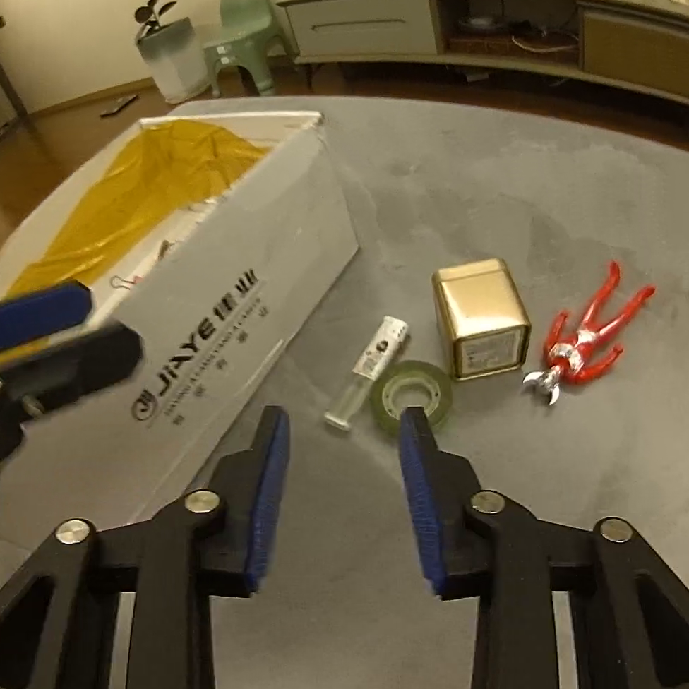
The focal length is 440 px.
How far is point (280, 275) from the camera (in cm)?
26.8
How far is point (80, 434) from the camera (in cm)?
17.2
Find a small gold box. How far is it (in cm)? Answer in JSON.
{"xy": [483, 320], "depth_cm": 22.3}
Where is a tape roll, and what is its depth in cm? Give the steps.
Location: (409, 385)
Opposite edges: (370, 404), (451, 387)
Size in the image = sqrt((451 - 370)^2 + (404 - 387)^2) = 83 px
Actual size ≈ 4.9 cm
Distance from the camera = focal length * actual size / size in the image = 440 * 4.9 / 83 = 26.0 cm
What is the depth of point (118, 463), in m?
0.20
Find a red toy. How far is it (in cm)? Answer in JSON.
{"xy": [570, 362], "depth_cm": 22.6}
